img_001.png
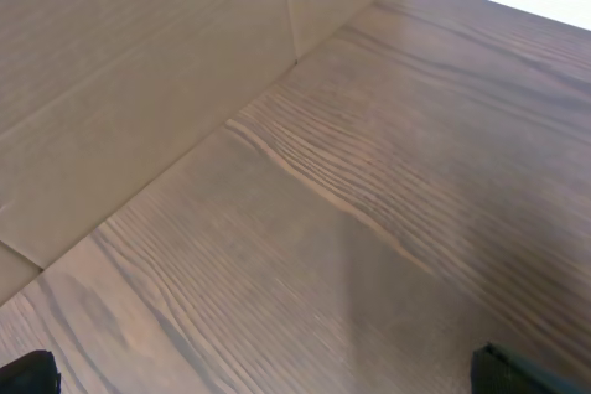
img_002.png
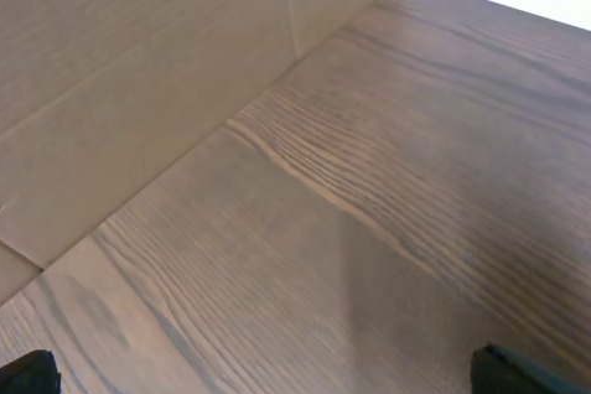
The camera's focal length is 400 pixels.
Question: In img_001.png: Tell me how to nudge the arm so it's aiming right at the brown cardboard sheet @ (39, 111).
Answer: Left by 0.195 m; up by 0.010 m

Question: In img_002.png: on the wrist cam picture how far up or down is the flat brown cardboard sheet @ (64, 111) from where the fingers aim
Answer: Up by 0.008 m

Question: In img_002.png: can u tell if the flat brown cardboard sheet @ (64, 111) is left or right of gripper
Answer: Left

